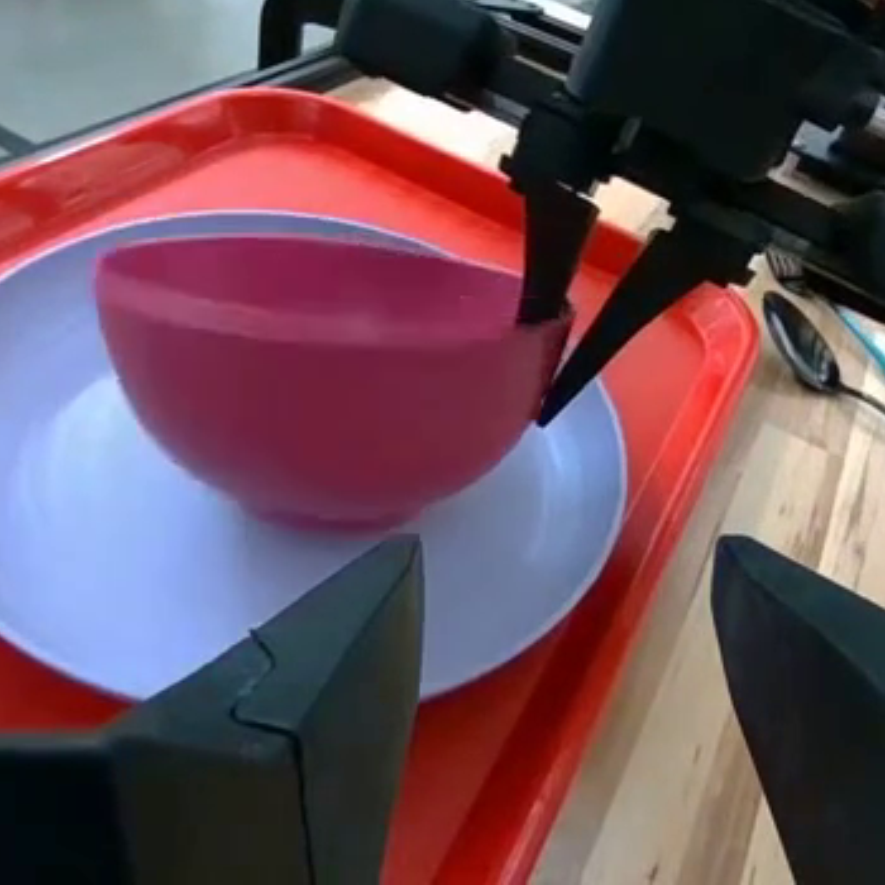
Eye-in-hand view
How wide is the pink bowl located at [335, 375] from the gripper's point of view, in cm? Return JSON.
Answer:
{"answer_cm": 11.9}
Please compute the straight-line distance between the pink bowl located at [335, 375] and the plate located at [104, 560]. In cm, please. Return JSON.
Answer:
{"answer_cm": 12.5}
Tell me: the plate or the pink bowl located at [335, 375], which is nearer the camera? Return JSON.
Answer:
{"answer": "pink bowl"}
